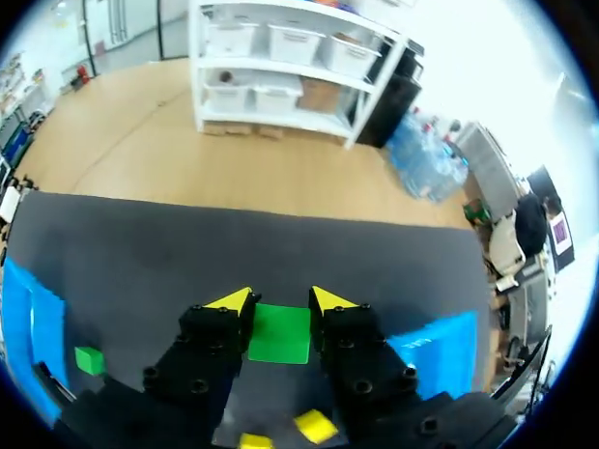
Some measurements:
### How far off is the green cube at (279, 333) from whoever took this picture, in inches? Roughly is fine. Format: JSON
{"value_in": 4}

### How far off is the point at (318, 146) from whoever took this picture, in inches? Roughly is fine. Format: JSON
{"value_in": 55}

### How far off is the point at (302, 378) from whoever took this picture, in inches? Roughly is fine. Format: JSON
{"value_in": 7}

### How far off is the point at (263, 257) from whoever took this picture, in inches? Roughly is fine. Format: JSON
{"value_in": 9}

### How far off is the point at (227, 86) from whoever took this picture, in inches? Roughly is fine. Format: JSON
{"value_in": 37}

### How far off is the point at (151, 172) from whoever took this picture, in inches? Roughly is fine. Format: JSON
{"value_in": 40}

